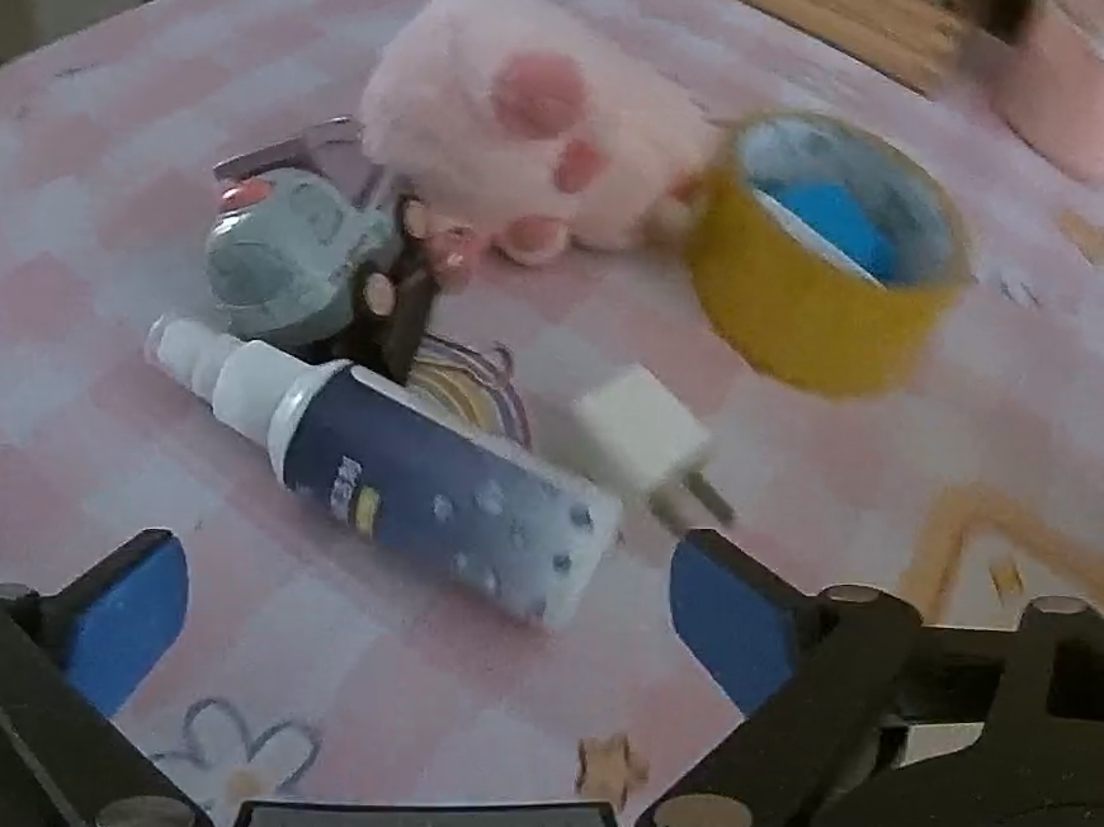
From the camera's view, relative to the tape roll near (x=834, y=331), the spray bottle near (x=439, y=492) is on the left.
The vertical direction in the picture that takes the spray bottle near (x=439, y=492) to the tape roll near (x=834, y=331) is up.
